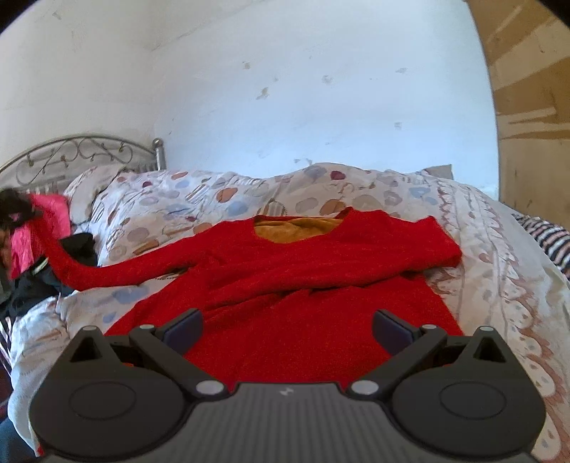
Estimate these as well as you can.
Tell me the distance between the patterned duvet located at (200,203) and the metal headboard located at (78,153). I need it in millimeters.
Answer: 1220 millimeters
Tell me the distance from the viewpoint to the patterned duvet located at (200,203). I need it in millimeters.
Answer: 715 millimeters
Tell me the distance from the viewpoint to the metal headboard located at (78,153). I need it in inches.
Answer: 45.9 inches
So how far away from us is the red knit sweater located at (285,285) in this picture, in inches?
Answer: 10.7 inches
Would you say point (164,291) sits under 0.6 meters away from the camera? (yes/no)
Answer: yes
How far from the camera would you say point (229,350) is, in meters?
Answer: 0.208 meters
